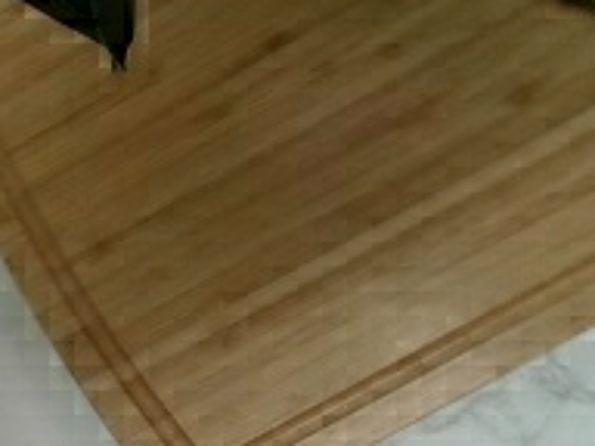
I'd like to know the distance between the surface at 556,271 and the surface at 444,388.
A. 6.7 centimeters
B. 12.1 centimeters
A
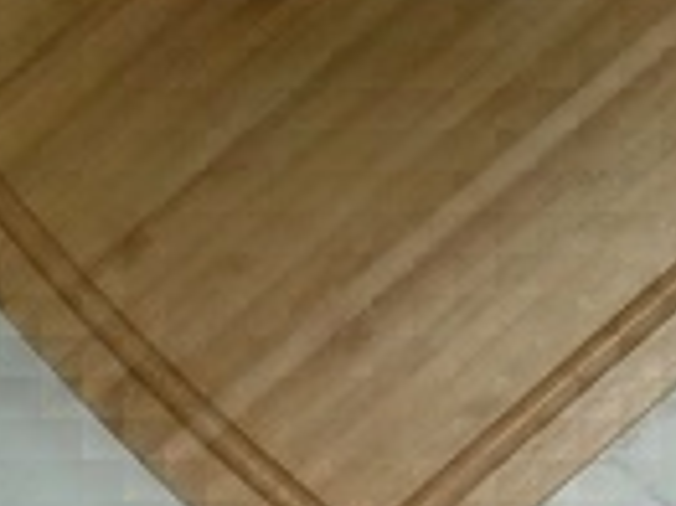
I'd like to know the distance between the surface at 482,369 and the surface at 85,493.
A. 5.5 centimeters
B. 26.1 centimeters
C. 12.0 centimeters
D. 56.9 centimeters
C
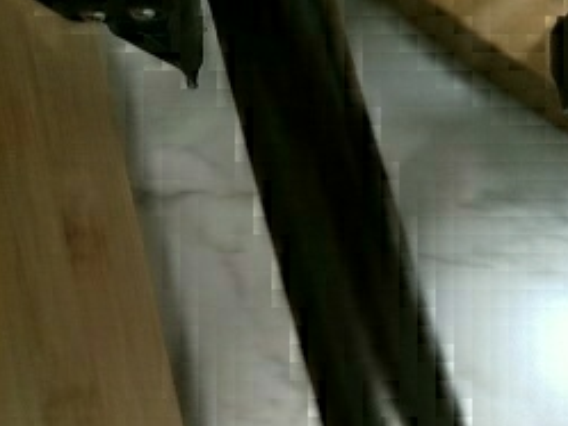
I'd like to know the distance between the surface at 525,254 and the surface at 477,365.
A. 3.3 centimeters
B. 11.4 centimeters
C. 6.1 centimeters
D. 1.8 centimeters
A
